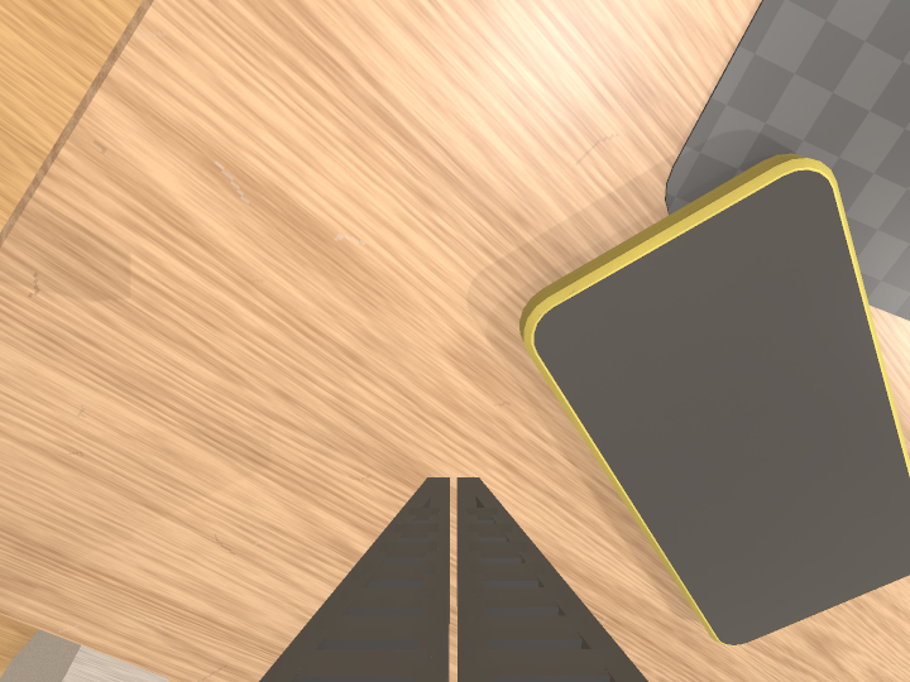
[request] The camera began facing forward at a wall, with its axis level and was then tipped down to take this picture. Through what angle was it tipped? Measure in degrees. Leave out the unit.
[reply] 61
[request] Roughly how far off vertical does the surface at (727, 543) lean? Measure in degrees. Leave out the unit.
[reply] 90
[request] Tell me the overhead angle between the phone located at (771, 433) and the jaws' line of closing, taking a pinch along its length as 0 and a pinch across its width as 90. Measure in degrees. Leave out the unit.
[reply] 58
